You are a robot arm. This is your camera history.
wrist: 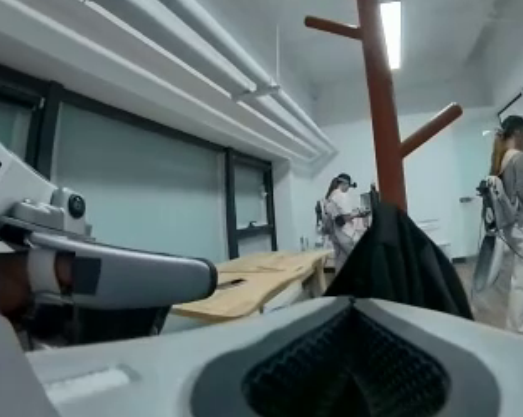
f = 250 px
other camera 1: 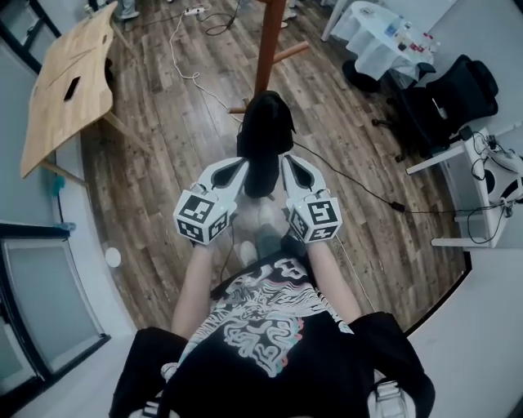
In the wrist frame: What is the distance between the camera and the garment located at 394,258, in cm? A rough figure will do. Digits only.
18
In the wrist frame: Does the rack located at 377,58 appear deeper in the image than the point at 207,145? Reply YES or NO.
NO
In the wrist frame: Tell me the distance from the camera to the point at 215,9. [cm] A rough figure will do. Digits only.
192
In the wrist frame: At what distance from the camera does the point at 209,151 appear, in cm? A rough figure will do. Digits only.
263
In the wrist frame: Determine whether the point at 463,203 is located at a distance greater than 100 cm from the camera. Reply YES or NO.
YES
